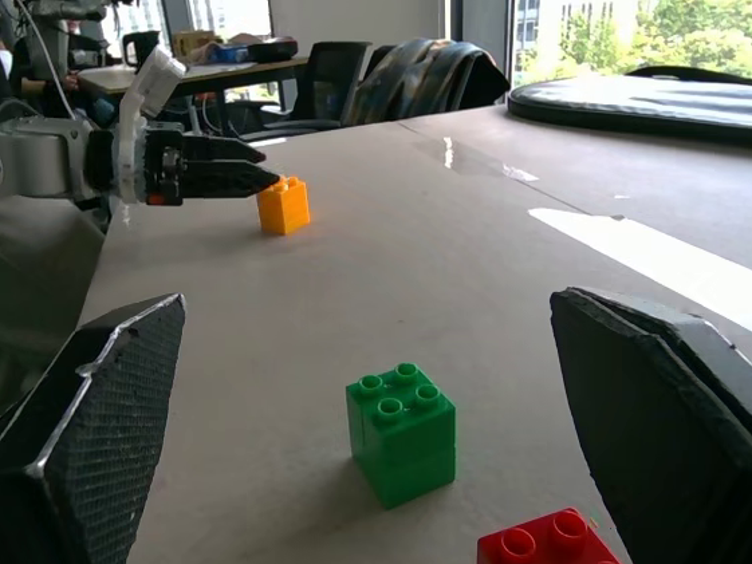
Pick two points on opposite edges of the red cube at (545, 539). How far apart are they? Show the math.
Physical size: about 3.2 cm
Edge pixels: (480, 539), (601, 539)
Apparent size = 601 - 480 = 121 px
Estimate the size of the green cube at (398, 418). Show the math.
Physical size: about 4.8 cm
Edge pixels: (378, 374), (430, 490)
Apparent size = sqrt((430 - 378)^2 + (490 - 374)^2) = 127 px
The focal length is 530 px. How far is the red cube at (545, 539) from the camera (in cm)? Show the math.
Depth = focal length * physical size / apparent size = 530 * 3.2 / 121 = 14.0 cm
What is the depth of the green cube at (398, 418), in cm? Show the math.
Depth = focal length * physical size / apparent size = 530 * 4.8 / 127 = 20.0 cm
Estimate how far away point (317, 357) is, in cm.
28.7
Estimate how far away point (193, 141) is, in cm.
43.0
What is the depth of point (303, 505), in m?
0.204
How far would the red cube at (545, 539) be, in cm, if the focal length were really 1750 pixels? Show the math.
Depth = focal length * physical size / apparent size = 1750 * 3.2 / 121 = 46.3 cm
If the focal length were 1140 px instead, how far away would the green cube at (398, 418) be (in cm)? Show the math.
Depth = focal length * physical size / apparent size = 1140 * 4.8 / 127 = 43.1 cm
